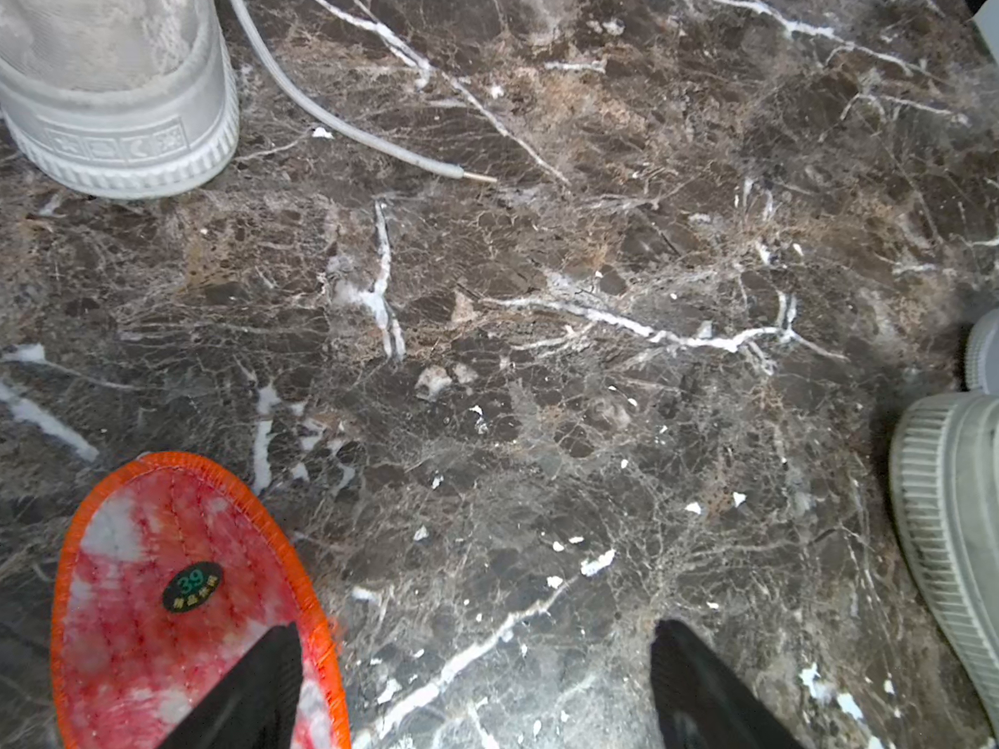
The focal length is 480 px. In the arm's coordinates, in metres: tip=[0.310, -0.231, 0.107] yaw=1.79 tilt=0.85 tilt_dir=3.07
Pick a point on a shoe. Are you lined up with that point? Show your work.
Shoe: at (998, 515)
Where the gripper would land if it went straight down: (392, 600)
Error right in the picture ≈ 0.277 m
Error up in the picture ≈ 0.030 m
Picture right, in the arm's axes = (cos(yaw), sin(yaw)) = (cos(1.79), sin(1.79)) = (-0.217, 0.976)
Picture up, in the arm's axes = (-sin(yaw), cos(yaw)) = (-0.976, -0.217)
Move = error right × picture right + error up × picture up = 0.277 × (-0.217, 0.976) + 0.030 × (-0.976, -0.217) = (-0.089, 0.264) m
Target = tip + move = (0.310, -0.231) + (-0.089, 0.264) = (0.221, 0.033) m
Distance to move = √((-0.089)² + 0.264²) = 0.279 m
Lined up (within 0.02 m)? 0.279 ≥ 0.02, so no
